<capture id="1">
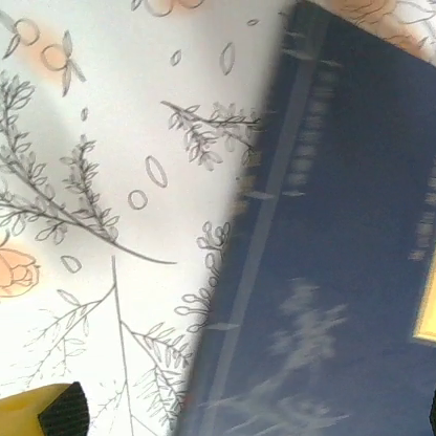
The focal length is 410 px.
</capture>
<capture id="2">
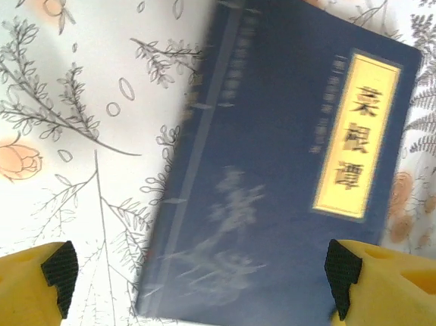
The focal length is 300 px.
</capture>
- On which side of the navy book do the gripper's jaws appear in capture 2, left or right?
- left
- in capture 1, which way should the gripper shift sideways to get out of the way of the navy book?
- left
